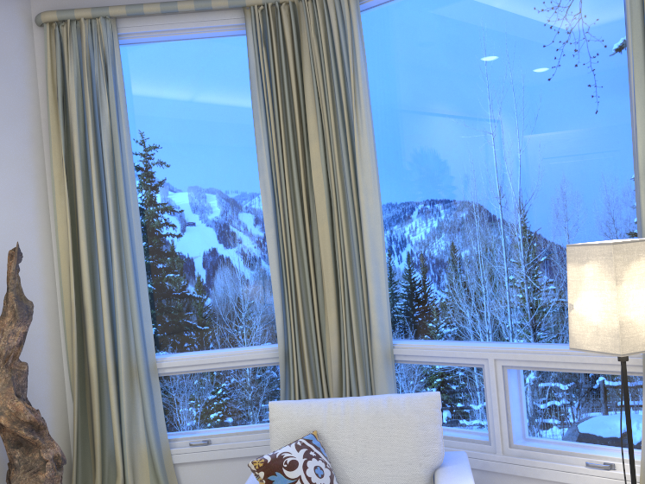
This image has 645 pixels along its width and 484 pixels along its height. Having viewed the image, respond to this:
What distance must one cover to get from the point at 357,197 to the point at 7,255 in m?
1.53

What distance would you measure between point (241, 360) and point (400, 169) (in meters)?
1.12

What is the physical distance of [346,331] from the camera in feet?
11.0

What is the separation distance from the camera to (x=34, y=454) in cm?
300

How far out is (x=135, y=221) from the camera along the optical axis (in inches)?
134

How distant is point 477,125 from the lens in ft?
9.95

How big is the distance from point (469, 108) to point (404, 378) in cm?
115

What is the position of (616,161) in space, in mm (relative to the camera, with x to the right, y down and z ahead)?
(1012, -278, 2690)

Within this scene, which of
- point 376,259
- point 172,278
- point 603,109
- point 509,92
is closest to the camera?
point 603,109

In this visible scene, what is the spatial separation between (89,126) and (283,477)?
177cm

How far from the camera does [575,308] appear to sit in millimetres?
2322

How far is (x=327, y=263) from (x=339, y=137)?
553 millimetres

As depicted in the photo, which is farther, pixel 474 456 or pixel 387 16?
pixel 387 16

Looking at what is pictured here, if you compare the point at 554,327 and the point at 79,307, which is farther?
the point at 79,307

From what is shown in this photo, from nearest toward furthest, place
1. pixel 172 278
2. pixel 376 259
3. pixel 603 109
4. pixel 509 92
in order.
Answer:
1. pixel 603 109
2. pixel 509 92
3. pixel 376 259
4. pixel 172 278

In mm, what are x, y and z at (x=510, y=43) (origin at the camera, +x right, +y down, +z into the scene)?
(706, -745, 2923)

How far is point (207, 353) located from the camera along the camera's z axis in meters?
3.48

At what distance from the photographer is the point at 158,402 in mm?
3416

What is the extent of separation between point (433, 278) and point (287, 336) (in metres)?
0.73

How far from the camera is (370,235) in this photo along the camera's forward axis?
325 centimetres

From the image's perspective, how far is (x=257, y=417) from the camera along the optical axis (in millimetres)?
3488

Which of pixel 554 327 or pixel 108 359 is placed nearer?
pixel 554 327

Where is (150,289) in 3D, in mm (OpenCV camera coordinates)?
(-797, 218, 3511)
